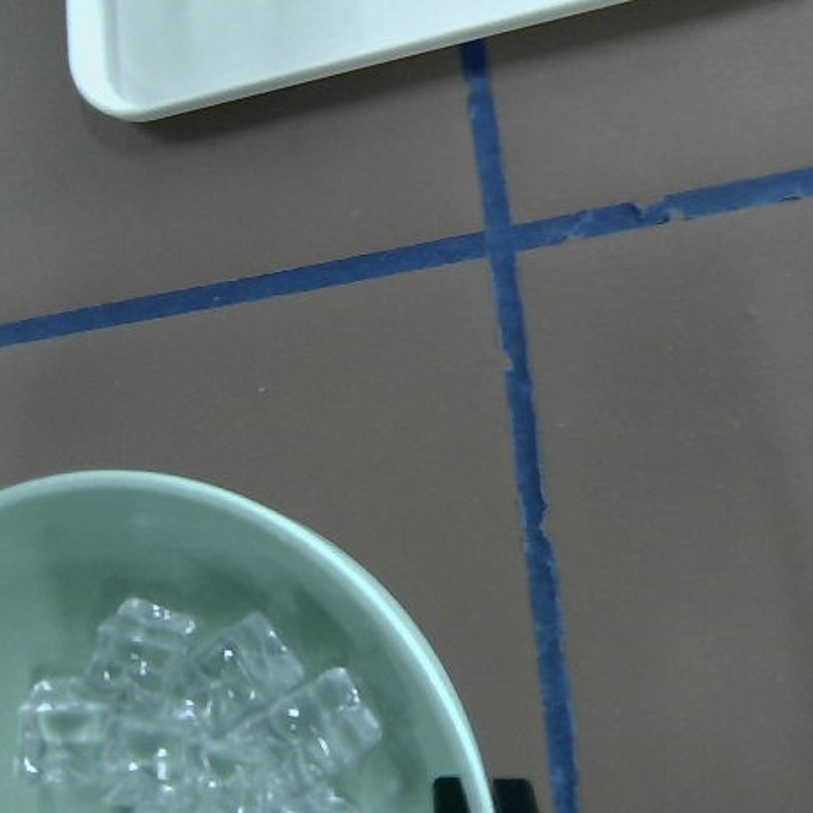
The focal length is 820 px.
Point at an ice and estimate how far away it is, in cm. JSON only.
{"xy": [64, 720], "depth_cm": 20.3}
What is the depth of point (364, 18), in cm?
32.1
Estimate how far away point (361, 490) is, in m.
0.306
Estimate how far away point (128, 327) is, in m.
0.338
